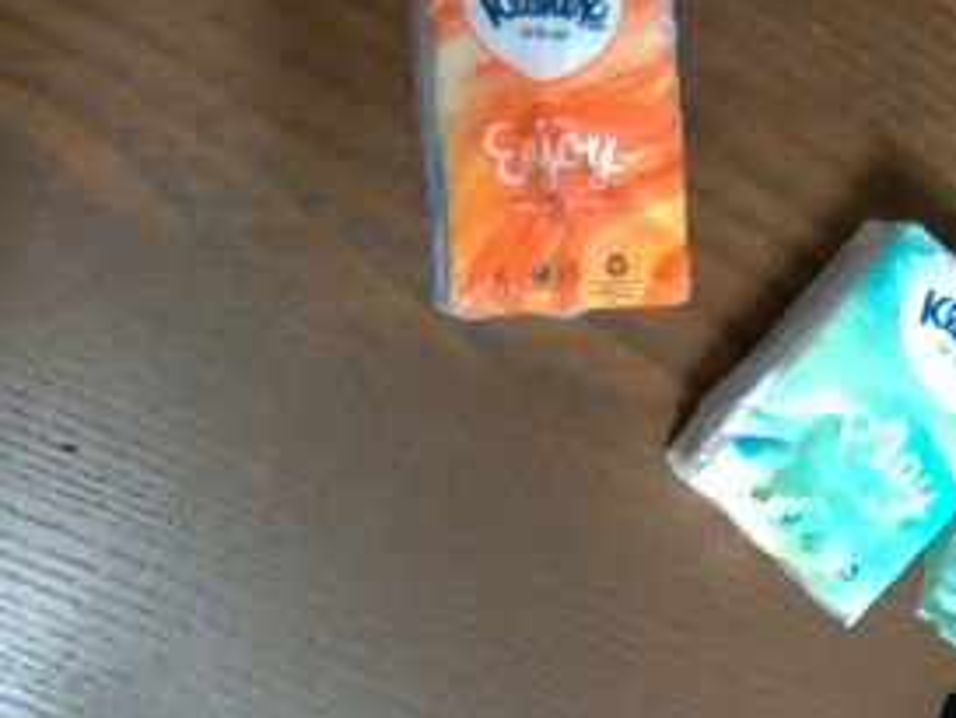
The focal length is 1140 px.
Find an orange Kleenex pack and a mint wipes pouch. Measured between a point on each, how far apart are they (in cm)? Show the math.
Orange Kleenex pack: at (548, 12), depth ≈ 23.0 cm
Mint wipes pouch: at (898, 383), depth ≈ 23.8 cm
Offset in the image plane ≈ 10.6 cm
Depth offset = 23.8 − 23.0 = 0.8 cm
Total distance = √(offset in the image plane² + depth offset²) = √(10.6² + 0.8²) = 10.6 cm
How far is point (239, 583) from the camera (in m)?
0.264
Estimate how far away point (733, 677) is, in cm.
27.7
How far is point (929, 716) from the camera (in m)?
0.282
